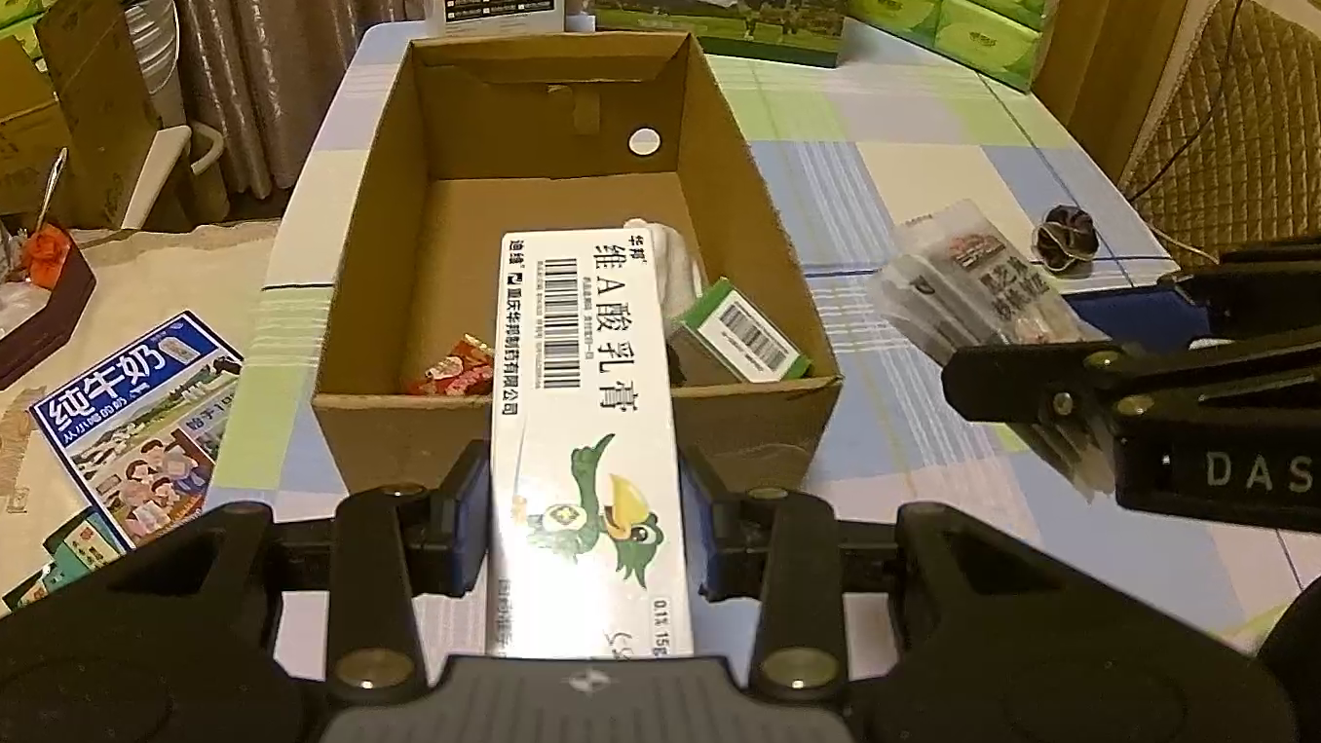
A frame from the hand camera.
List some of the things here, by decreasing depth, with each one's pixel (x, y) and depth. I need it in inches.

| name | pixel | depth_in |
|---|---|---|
| red snack packet | [44, 254] | 33.2 |
| open cardboard box | [475, 142] | 22.5 |
| red snack packet | [467, 370] | 16.9 |
| green and white box | [724, 338] | 12.1 |
| green and white box | [586, 559] | 5.1 |

